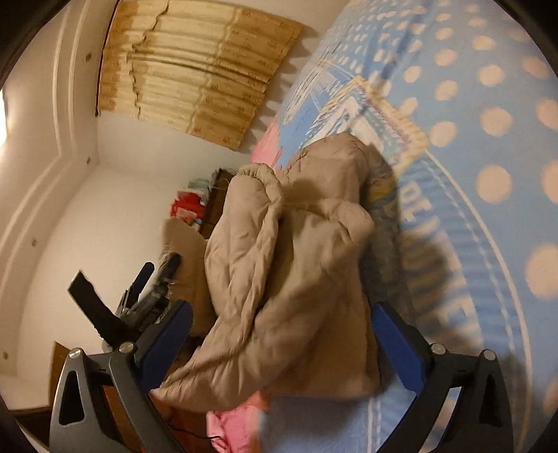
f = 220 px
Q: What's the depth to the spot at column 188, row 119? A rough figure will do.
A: The camera is 175 centimeters from the spot at column 188, row 119.
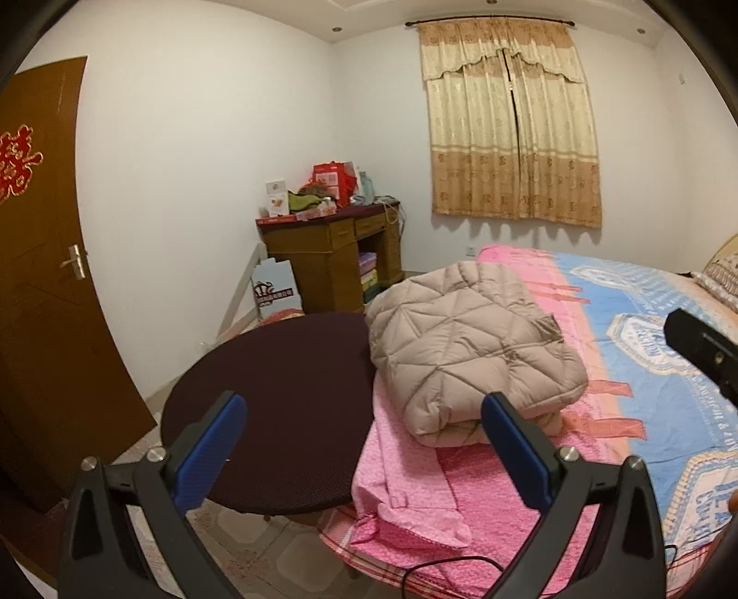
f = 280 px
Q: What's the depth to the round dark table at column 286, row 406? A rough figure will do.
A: The camera is 43 centimeters from the round dark table at column 286, row 406.
